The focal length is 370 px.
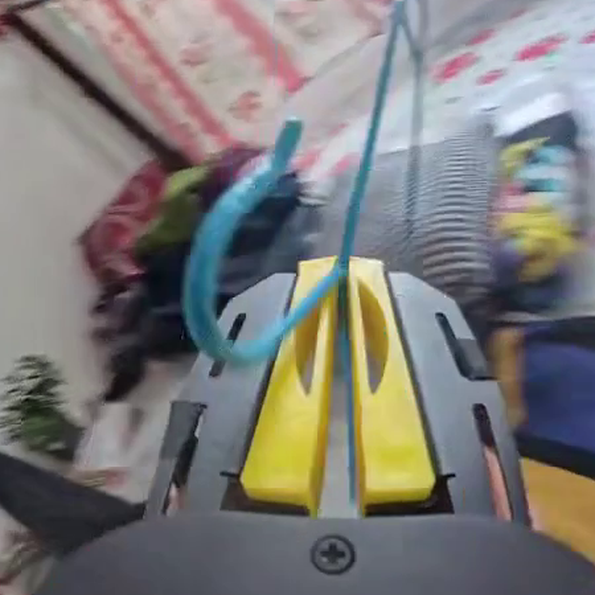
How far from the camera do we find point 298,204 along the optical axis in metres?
0.647

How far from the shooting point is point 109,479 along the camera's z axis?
0.919 metres

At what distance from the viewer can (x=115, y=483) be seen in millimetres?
896

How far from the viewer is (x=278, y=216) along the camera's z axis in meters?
0.608
